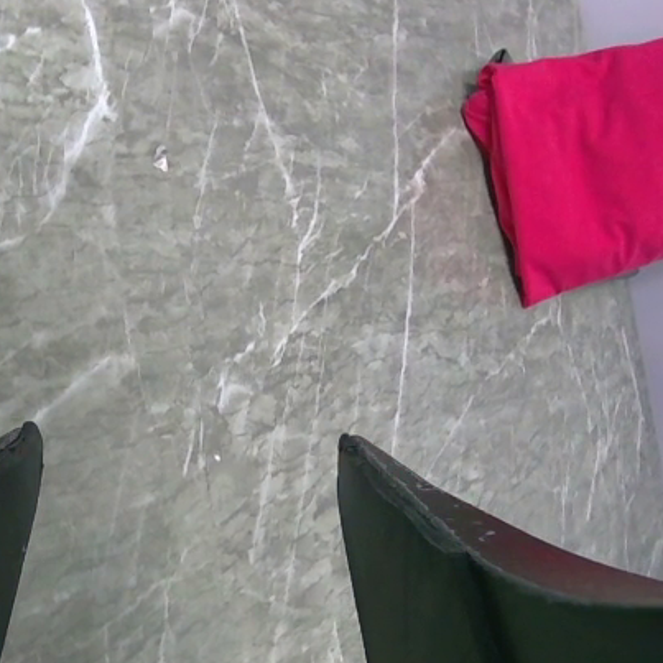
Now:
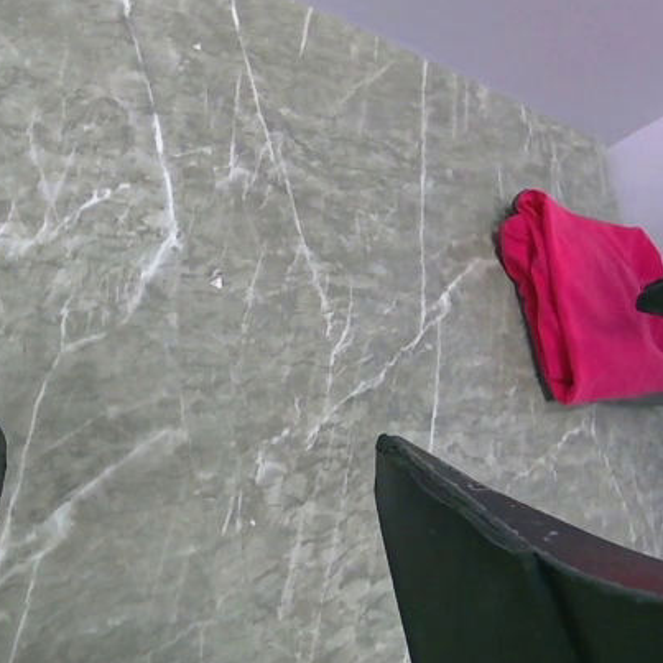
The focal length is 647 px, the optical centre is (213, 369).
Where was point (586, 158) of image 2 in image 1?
[561, 9]
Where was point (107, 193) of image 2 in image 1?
[11, 41]
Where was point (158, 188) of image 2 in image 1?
[79, 35]
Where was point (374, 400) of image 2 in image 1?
[346, 301]
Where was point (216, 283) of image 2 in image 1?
[160, 165]
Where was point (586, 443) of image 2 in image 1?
[552, 333]
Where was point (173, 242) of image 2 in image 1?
[103, 110]
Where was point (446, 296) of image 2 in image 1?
[420, 175]
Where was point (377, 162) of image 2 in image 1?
[345, 5]
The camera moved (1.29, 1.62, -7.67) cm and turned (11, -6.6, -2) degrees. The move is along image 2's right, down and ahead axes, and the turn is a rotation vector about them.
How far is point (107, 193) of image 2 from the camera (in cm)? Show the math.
In image 1: (11, 41)
Lens distortion: small
Corrected for the turn = (11, 41) rotated by (-11, 6.6, 2) degrees = (110, 186)
Parallax in y = 186 - 193 = -7 px, too small to triangulate
Estimated depth ~ 41.1 cm
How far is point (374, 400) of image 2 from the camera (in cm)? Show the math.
In image 1: (346, 301)
Lens distortion: small
Corrected for the turn = (346, 301) rotated by (-11, 6.6, 2) degrees = (426, 432)
Parallax in x = 426 - 374 = 52 px
Pixels from centre = 426 - 213 = 213 px
Depth = (focal length * move right - pixels from centre * move ahead) / parallax = (647 * 1.29 - 213 * (-7.67)) / 52 = (834.63 - (-1633.71)) / 52 = 2468.34 / 52 = 47.5 cm
